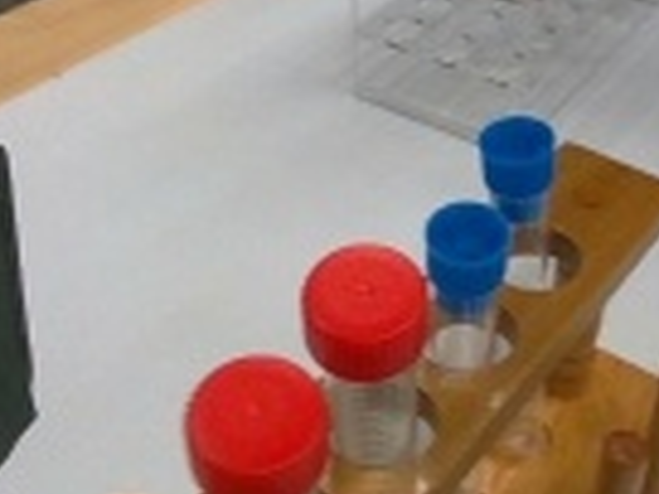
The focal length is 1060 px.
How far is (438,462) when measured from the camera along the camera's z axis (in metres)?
0.204

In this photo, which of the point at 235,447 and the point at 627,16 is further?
the point at 627,16

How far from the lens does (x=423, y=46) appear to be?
0.422m

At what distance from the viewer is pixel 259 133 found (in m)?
0.432

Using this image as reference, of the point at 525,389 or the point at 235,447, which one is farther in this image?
the point at 525,389

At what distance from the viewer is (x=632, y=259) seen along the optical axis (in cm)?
24.8

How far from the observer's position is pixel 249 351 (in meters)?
0.344

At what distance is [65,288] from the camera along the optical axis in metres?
0.370

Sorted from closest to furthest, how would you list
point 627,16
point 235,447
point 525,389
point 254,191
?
1. point 235,447
2. point 525,389
3. point 254,191
4. point 627,16

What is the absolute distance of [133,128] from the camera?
0.437 m

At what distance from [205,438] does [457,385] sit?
0.076 meters

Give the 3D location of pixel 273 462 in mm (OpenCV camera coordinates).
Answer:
(-7, 30, 152)

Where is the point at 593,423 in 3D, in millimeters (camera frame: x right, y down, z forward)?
(75, 50, 296)

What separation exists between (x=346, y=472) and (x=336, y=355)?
0.133ft

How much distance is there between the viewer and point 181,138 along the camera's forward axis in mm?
430

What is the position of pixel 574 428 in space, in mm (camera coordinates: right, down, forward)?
(69, 51, 296)

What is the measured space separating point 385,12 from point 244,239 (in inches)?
4.83

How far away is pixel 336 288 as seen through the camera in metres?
0.172

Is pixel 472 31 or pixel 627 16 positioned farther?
pixel 627 16

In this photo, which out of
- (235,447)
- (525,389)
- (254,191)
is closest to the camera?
(235,447)

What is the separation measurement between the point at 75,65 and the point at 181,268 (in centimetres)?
18.2

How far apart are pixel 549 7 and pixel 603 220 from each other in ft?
0.626

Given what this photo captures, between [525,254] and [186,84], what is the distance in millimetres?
259
